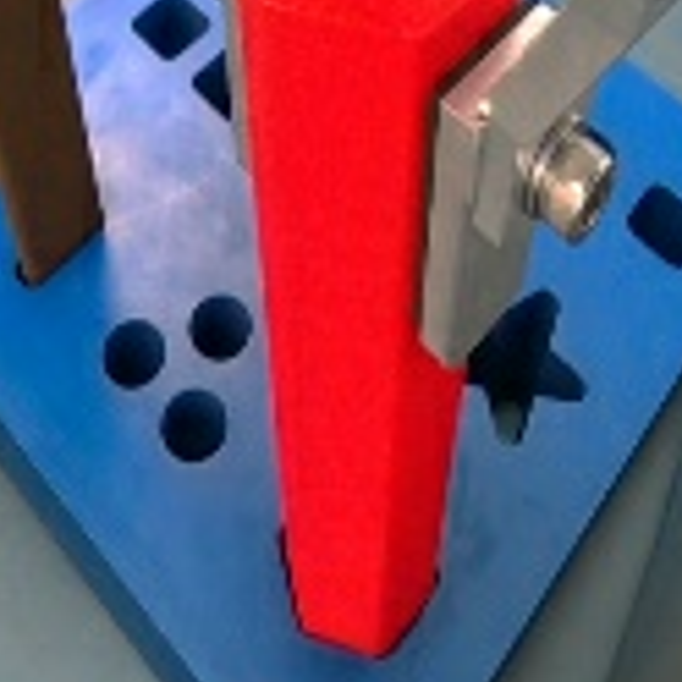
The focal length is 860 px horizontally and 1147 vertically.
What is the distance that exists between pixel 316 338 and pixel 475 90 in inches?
1.83

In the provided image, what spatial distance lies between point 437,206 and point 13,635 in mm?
204

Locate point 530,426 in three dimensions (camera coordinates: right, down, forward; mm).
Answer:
(56, 19, 252)

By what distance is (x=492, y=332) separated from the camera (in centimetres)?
28.6

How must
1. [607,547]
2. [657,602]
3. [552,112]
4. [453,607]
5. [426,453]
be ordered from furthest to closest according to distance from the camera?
[607,547] > [657,602] > [453,607] > [426,453] > [552,112]

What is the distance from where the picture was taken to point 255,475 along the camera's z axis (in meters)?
0.239

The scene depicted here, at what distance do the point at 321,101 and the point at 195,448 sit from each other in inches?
6.44

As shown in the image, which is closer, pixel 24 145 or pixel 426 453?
pixel 426 453

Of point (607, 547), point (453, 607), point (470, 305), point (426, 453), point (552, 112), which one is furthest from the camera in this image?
point (607, 547)

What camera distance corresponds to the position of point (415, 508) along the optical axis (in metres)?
0.178

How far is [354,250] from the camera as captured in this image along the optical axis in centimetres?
13.0

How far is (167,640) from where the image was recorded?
0.221m

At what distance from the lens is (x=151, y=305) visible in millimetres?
262

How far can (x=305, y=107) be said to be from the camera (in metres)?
0.117

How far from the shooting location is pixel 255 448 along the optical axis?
9.56 inches

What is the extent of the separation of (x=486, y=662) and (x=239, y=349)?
0.110 metres

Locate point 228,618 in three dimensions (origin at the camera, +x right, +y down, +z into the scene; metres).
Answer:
(-0.029, 0.054, 0.221)

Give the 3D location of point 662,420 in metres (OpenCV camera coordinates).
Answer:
(0.117, 0.022, 0.313)

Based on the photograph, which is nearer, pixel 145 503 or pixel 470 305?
pixel 470 305

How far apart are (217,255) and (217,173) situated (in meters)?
0.026

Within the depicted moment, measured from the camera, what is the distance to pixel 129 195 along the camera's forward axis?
281 millimetres

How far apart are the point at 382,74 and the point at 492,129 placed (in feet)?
0.049

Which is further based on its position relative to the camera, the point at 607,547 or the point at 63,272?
the point at 607,547
